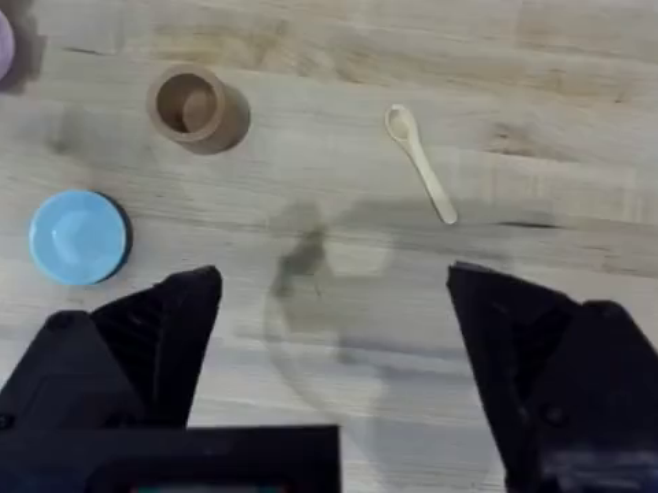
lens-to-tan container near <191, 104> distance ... 40.8cm
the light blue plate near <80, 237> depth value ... 41.9cm
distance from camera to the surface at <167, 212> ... 42.4cm
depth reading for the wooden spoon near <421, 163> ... 42.3cm
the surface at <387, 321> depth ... 43.0cm
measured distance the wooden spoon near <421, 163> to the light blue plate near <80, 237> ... 29.2cm
